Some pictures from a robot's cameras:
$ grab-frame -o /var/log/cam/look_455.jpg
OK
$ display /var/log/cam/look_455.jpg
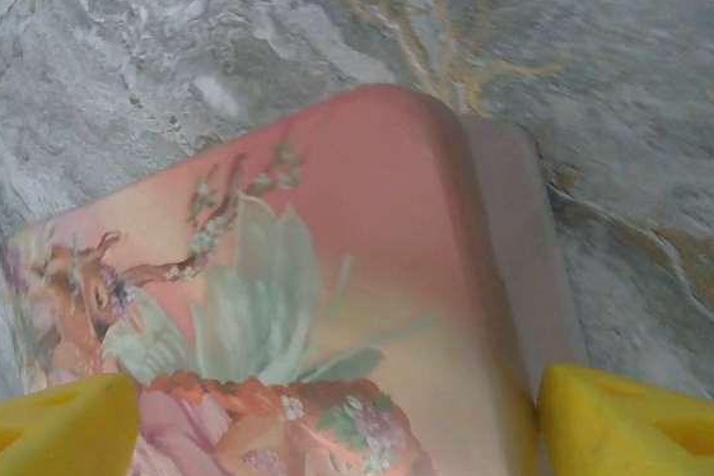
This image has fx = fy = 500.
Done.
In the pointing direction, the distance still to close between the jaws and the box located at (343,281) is 1.6 cm.
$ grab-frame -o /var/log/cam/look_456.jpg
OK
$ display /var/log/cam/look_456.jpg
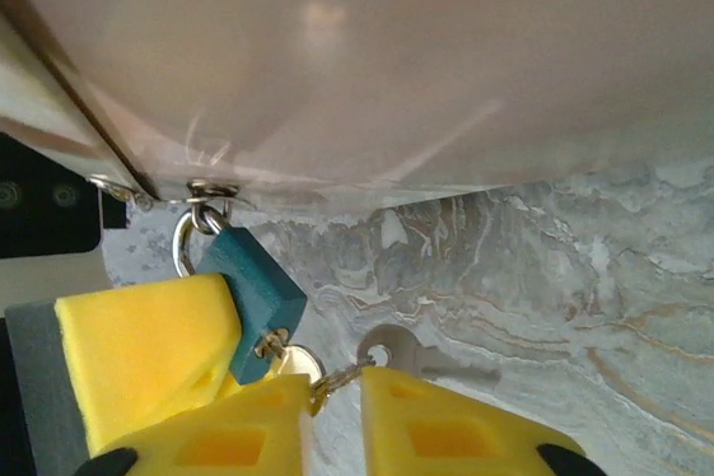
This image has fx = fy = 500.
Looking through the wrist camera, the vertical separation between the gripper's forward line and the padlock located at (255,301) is 1.1 cm up.
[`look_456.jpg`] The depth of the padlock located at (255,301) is 10.2 cm.
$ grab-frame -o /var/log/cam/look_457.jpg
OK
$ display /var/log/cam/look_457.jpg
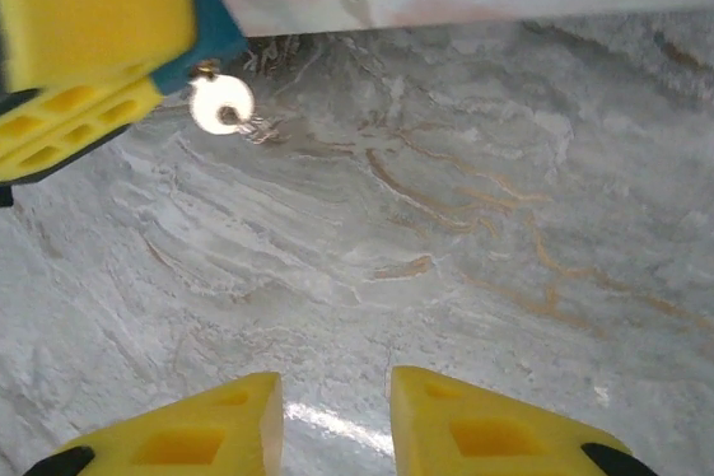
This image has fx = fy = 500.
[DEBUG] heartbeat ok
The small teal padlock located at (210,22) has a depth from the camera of 11.3 cm.
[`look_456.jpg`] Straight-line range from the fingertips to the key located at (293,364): 1.3 cm.
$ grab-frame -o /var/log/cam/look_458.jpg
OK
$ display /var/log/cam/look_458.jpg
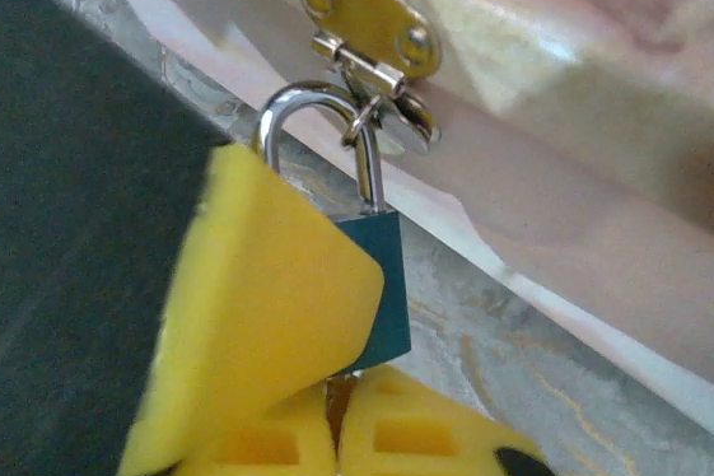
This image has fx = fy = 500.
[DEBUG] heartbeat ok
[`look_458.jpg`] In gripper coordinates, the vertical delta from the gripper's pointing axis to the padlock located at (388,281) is 2.5 cm up.
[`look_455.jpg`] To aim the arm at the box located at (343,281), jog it 0.1 cm to the right and 1.4 cm up.
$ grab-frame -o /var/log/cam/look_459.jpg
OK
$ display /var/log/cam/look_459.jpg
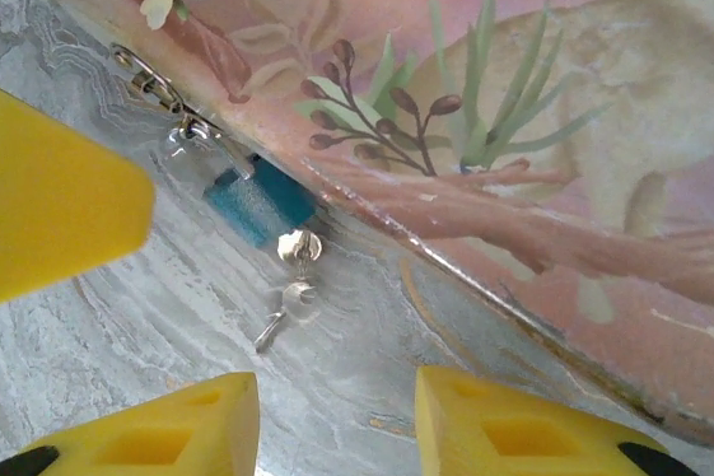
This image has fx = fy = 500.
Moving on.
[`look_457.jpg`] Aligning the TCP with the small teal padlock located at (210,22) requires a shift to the left.
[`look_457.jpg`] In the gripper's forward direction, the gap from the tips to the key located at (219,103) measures 4.3 cm.
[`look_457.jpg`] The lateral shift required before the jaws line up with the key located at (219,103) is 2.7 cm to the left.
